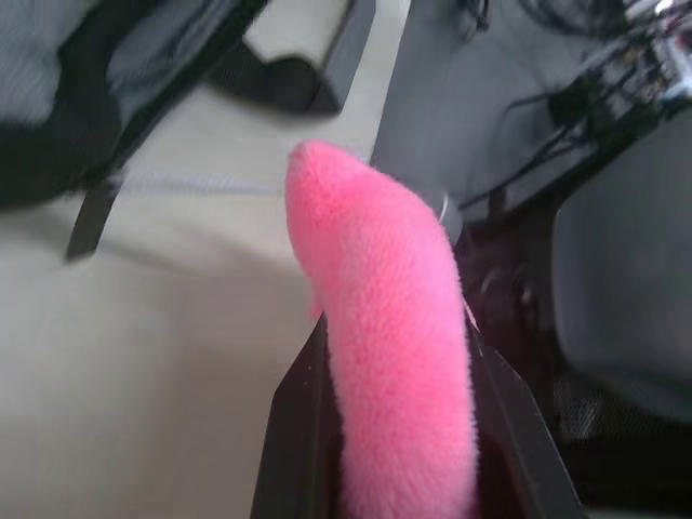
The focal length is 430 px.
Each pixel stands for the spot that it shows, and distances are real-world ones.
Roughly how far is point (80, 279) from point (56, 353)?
0.020m

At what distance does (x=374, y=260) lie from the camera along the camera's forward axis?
60 millimetres

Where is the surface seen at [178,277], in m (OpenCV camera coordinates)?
(-0.052, 0.006, 0.133)

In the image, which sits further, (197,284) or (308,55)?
(308,55)

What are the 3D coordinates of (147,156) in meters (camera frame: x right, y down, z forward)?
(-0.066, -0.033, 0.140)

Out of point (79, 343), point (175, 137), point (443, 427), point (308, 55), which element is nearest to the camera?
point (443, 427)

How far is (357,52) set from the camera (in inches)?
9.63

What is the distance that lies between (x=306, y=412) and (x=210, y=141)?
0.417ft

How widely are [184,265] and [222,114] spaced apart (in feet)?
0.219

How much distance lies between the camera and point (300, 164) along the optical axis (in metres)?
0.076

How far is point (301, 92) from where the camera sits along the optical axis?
19.2 cm

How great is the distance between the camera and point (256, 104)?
0.182 metres

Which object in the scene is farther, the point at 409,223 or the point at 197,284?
the point at 197,284

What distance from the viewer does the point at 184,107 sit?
0.157 meters

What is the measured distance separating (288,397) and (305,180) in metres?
0.035

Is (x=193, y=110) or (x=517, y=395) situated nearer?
(x=517, y=395)

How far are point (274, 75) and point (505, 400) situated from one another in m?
0.168

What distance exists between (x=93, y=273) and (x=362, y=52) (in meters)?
0.200

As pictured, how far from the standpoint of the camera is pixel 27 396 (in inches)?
3.95

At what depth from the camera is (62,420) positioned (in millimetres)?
103

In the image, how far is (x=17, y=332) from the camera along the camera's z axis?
10.4 centimetres

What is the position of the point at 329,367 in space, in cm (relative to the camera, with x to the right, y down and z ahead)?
(-0.3, 1.6, 6.4)

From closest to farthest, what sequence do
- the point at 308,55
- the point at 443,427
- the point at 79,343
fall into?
the point at 443,427 → the point at 79,343 → the point at 308,55
